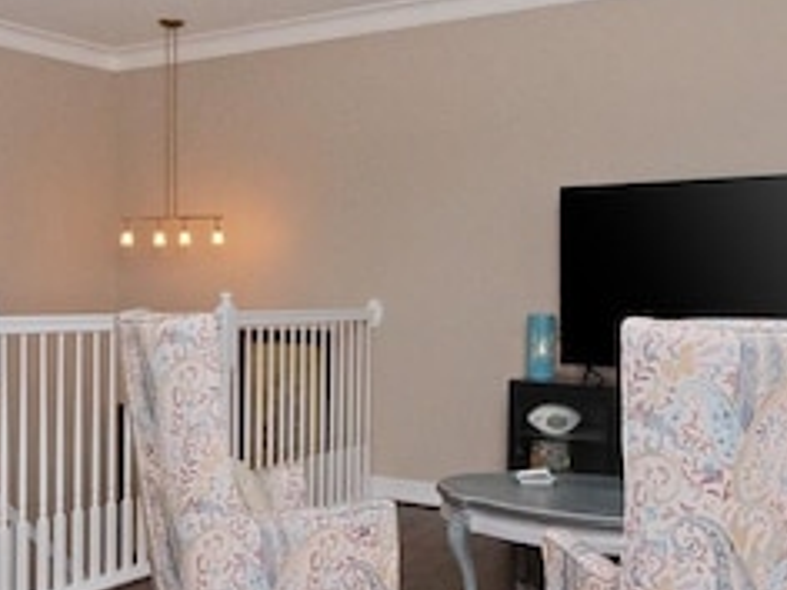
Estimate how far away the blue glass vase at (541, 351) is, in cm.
528.5
